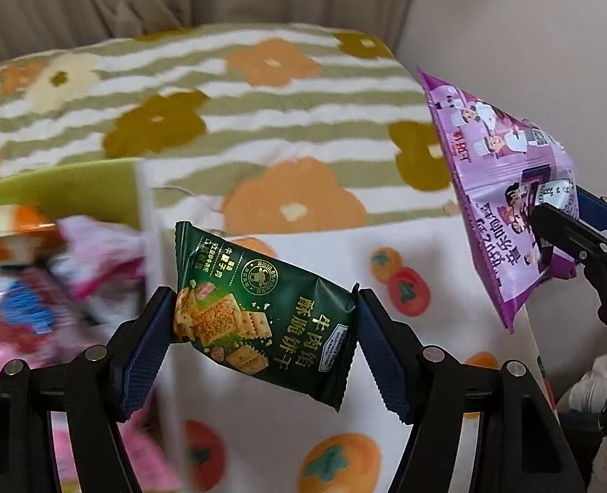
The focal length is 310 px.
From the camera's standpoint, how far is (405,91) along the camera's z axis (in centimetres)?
84.2

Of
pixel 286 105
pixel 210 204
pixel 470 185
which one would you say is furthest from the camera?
pixel 286 105

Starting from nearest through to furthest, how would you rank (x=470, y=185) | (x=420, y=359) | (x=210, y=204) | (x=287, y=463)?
(x=420, y=359), (x=470, y=185), (x=287, y=463), (x=210, y=204)

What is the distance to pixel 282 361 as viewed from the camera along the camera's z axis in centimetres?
10.2

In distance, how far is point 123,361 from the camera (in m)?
0.07

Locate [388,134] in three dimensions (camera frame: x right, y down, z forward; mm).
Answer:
(225, -283, 738)

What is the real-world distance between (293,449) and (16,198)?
37.2 cm

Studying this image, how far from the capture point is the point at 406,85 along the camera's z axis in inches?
33.82

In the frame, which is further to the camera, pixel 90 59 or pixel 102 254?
pixel 90 59

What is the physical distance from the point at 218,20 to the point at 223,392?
119.8 centimetres

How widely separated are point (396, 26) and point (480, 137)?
1215 millimetres

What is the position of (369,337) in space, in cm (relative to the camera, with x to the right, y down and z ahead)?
(2.3, 3.1, 10.0)

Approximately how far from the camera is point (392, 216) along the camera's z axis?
629 mm

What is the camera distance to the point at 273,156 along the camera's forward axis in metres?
0.64

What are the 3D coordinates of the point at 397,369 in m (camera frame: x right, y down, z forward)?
(0.026, 0.034, 0.078)

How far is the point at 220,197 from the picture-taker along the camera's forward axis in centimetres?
56.6

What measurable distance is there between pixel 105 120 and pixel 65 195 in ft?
1.80

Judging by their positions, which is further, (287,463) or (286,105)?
(286,105)

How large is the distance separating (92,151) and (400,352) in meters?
0.74

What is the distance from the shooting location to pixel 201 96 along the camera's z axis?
69.2 centimetres

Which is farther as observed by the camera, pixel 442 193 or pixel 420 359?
pixel 442 193

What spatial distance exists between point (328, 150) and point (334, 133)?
2.49 inches

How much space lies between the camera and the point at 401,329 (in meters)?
0.09
